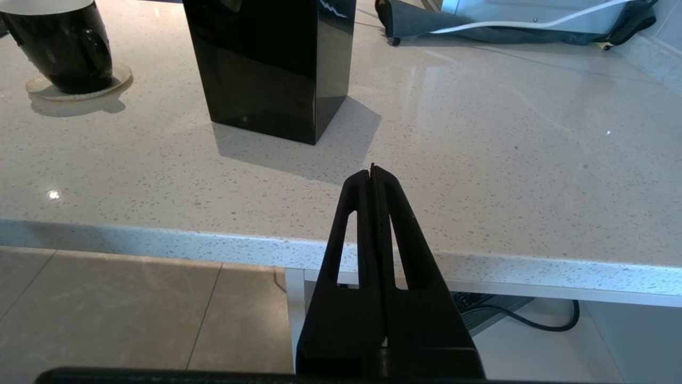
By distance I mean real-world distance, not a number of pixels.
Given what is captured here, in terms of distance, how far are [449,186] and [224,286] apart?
107.4 centimetres

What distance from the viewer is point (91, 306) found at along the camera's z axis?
114.6 centimetres

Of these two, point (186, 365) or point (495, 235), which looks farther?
point (186, 365)

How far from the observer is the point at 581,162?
15.72 inches

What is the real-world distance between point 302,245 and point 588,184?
12.44 inches

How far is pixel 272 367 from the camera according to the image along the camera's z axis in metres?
1.050

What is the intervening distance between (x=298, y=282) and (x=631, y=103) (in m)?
0.562

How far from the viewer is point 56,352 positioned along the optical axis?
1.045 meters

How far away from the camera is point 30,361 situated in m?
1.027

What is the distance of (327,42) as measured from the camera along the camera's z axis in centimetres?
32.1

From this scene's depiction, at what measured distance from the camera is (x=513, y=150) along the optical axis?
1.333ft

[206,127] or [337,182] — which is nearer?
[337,182]

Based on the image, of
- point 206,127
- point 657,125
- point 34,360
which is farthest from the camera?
point 34,360

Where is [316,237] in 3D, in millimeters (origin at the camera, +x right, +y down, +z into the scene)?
(-22, 38, 288)

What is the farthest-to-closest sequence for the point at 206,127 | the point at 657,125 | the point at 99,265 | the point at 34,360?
1. the point at 99,265
2. the point at 34,360
3. the point at 657,125
4. the point at 206,127

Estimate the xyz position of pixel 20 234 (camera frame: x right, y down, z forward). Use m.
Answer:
(-0.278, 0.037, 0.294)

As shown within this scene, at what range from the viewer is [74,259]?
125.8 centimetres

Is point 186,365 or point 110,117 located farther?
point 186,365

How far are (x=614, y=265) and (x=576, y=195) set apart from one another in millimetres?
85

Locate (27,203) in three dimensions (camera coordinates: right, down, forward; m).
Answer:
(-0.272, 0.011, 0.294)

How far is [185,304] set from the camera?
116.9cm

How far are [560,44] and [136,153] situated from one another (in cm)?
77.5

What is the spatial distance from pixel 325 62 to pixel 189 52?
0.298m
